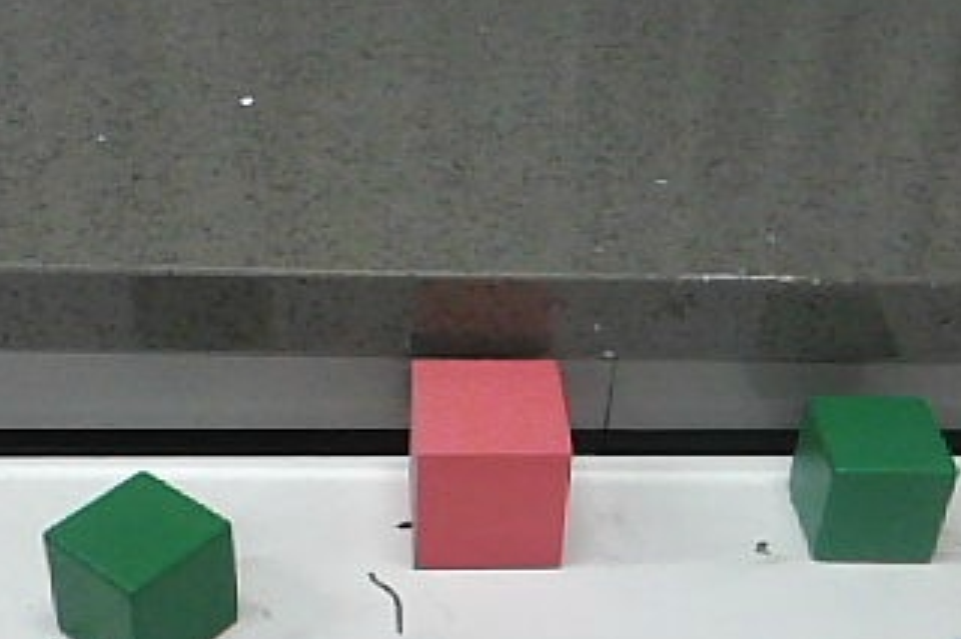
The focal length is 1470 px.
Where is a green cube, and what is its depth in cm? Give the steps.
Location: (139, 562)
Edge pixels: (67, 631), (221, 516)
Size in the image = √((221 − 67)² + (631 − 516)²) = 192 px
Real size ≈ 7.1 cm
Distance from the camera = focal length × real size / size in the image = 1470 × 7.1 / 192 = 54.4 cm
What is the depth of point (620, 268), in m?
0.590
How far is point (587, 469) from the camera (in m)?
0.634
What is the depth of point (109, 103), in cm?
69.3
